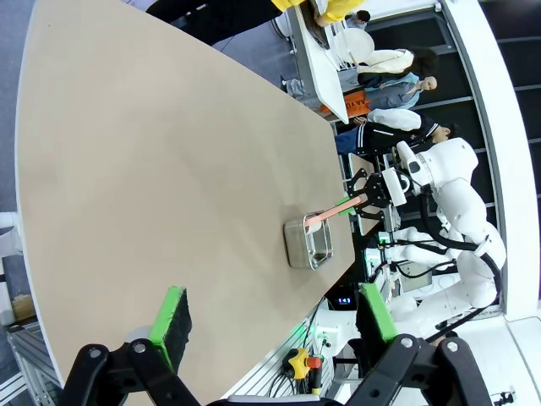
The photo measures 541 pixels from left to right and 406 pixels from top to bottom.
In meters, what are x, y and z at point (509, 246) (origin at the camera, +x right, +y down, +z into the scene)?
(3.682, 0.597, 3.676)

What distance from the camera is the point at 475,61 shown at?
3.718 metres

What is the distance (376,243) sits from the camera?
2.446m

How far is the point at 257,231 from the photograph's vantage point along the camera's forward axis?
0.576 metres

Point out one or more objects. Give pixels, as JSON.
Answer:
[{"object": "pan", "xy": [308, 246]}]

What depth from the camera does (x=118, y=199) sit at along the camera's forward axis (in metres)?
0.317

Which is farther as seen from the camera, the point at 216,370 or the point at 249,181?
the point at 249,181

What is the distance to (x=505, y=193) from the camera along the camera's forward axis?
3.685 meters

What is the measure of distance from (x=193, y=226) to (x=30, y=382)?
906 millimetres

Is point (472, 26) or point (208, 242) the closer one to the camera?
point (208, 242)

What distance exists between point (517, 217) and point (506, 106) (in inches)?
68.12

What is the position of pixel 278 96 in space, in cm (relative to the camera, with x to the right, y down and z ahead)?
(2.4, -29.6, 78.6)

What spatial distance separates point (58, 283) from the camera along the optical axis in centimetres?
23.5

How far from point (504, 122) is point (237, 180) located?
4940 millimetres

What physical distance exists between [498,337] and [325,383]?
12.832 feet

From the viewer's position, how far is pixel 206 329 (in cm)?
40.7

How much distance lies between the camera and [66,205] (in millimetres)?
256

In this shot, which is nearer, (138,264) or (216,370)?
(138,264)
